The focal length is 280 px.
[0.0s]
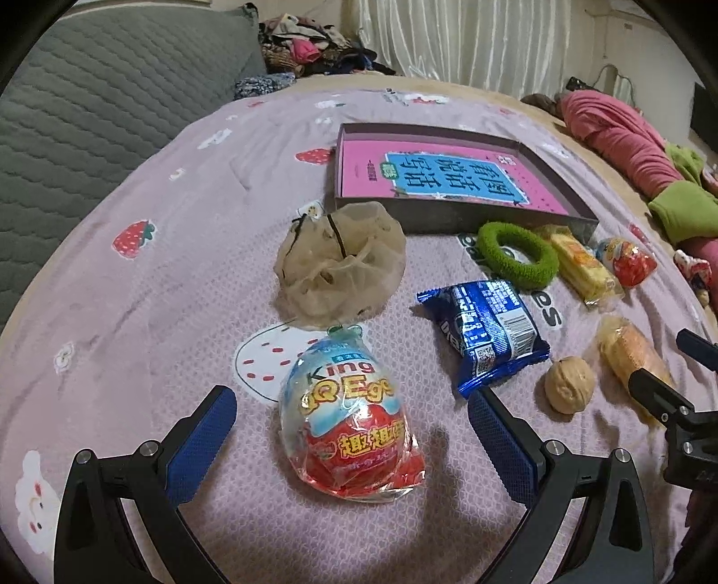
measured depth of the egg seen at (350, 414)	0.091 meters
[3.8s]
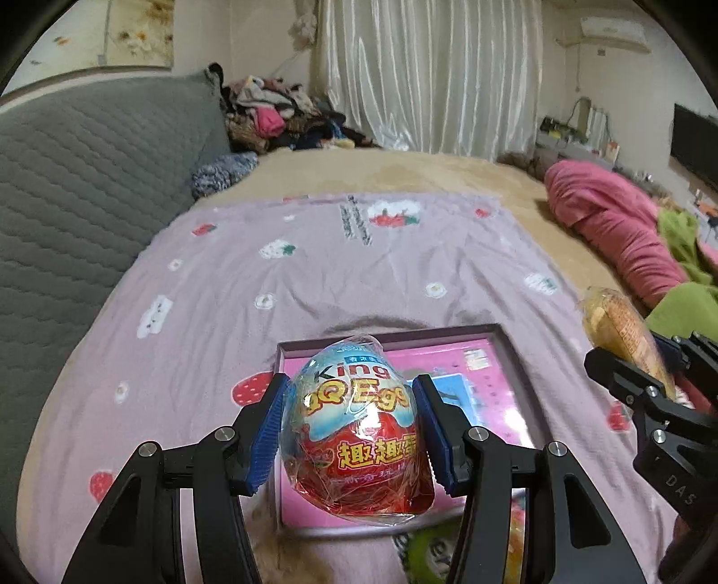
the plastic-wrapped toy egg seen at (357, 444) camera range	0.071 meters
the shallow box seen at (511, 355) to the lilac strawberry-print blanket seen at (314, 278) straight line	0.325 meters
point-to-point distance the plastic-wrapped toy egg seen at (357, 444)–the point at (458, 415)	0.033 meters
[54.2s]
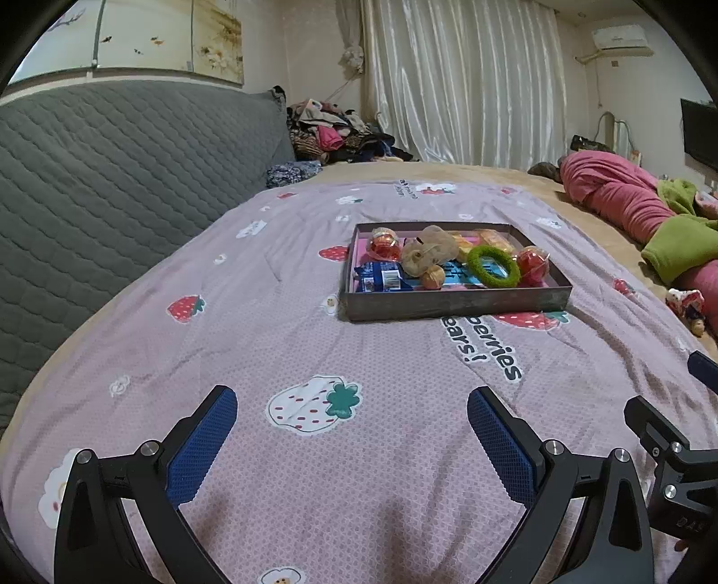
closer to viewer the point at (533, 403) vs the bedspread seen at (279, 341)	the point at (533, 403)
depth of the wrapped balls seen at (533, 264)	0.311 meters
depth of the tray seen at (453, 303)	0.303 meters
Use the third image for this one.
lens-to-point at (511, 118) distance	1.950 meters
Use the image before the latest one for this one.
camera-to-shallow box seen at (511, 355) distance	0.326 meters
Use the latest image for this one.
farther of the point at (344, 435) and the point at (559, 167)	the point at (559, 167)
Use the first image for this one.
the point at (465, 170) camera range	0.310 meters
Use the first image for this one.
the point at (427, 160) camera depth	0.324 meters
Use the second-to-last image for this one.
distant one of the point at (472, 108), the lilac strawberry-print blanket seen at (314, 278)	the point at (472, 108)
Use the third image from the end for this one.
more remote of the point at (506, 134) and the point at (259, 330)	the point at (506, 134)
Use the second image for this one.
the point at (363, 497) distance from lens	0.069 meters
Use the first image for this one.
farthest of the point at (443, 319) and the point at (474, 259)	the point at (474, 259)
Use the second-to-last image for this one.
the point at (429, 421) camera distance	0.081 meters
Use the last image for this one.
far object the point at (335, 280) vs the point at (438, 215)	the point at (438, 215)
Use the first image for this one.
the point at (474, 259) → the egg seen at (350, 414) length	0.176 meters
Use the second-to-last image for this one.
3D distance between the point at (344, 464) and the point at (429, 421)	0.030 meters
